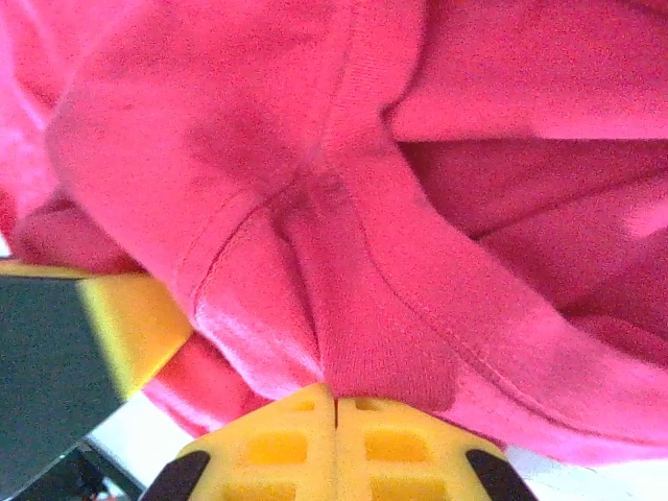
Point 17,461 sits 9.9 centimeters from the camera.
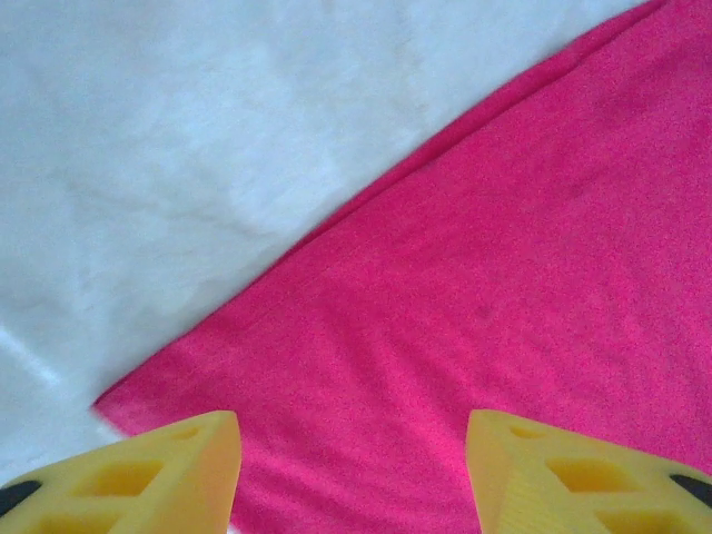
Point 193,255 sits 17.7 centimeters from the camera.
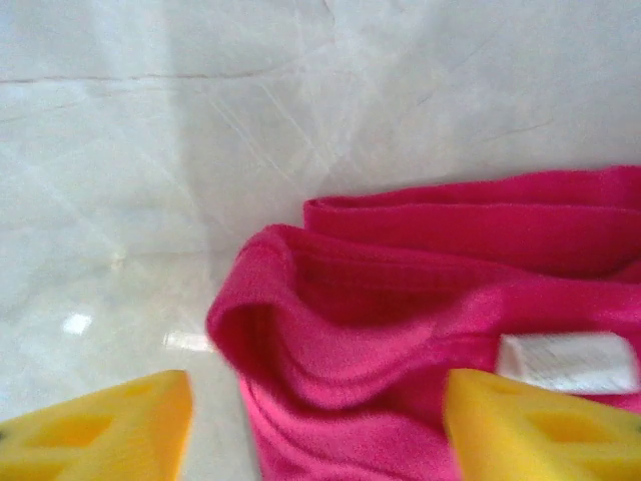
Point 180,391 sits 8.6 centimeters from the camera.
